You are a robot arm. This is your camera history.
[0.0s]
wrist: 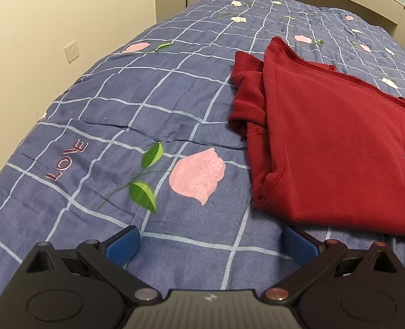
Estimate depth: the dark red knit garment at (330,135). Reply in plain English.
About 18.9 centimeters.
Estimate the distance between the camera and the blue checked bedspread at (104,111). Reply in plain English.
Roughly 22.4 centimeters from the viewpoint.
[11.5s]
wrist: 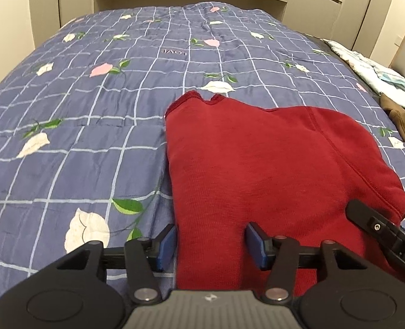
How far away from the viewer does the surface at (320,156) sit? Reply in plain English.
Estimated at 19.4 centimeters.
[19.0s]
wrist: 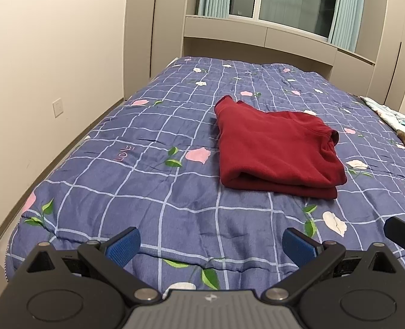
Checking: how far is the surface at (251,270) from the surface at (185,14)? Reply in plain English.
199.6 centimeters
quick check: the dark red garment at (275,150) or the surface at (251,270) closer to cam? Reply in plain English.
It looks like the surface at (251,270) is nearer.
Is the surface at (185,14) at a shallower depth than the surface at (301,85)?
nope
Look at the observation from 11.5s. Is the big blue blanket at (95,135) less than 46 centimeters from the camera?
yep
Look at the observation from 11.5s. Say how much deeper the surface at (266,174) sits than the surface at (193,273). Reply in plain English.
Around 4.8 centimeters deeper.
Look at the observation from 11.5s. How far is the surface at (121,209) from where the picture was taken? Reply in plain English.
The depth is 18.6 centimeters.
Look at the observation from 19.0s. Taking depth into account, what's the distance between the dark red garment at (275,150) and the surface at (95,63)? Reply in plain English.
Close to 160.4 centimeters.
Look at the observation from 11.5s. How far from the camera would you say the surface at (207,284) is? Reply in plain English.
I'd say 12.6 centimeters.
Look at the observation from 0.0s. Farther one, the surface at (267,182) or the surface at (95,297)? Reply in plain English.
The surface at (267,182), I'd say.
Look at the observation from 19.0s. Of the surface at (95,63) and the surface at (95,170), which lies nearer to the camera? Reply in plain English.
Should be the surface at (95,170).
